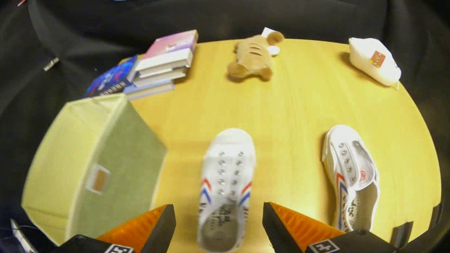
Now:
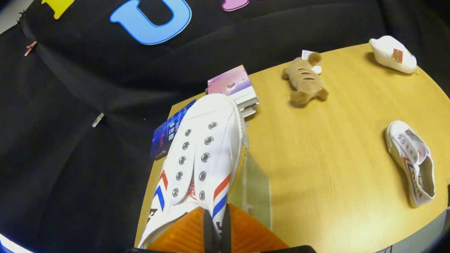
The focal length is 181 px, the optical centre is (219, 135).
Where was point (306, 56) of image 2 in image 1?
[266, 34]
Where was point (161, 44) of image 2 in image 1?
[127, 1]
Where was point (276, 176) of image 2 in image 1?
[176, 148]
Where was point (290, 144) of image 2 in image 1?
[206, 118]
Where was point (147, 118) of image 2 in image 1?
[98, 69]
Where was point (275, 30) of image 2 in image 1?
[247, 5]
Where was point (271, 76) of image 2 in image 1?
[224, 48]
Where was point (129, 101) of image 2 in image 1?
[84, 52]
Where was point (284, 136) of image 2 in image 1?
[204, 108]
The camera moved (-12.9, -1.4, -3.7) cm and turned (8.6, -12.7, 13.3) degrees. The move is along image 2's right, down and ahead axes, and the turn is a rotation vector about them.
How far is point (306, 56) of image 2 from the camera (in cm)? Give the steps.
Match in image 1: (266, 34)
Lens distortion: too large to triangulate
Depth by eye ≈ 53.7 cm
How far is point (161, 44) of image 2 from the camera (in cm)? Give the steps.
Match in image 1: (127, 1)
Lens distortion: too large to triangulate
Depth by eye ≈ 65.8 cm
